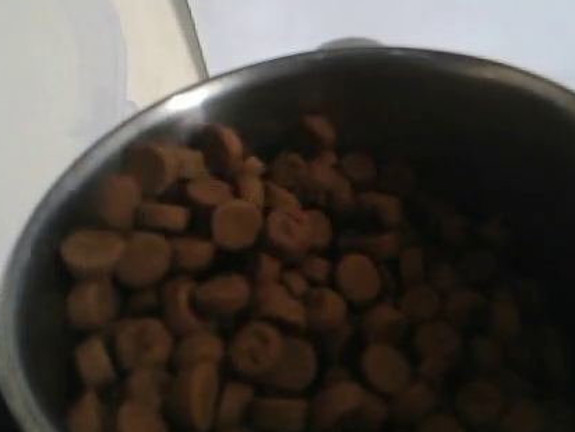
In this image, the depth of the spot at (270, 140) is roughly 119 mm.
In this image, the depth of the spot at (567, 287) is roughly 103 mm.
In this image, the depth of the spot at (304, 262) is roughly 104 mm.
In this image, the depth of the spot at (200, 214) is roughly 106 mm.
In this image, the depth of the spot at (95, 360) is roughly 90 mm.
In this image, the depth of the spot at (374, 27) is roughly 360 mm.
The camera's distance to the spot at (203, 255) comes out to 102 mm.
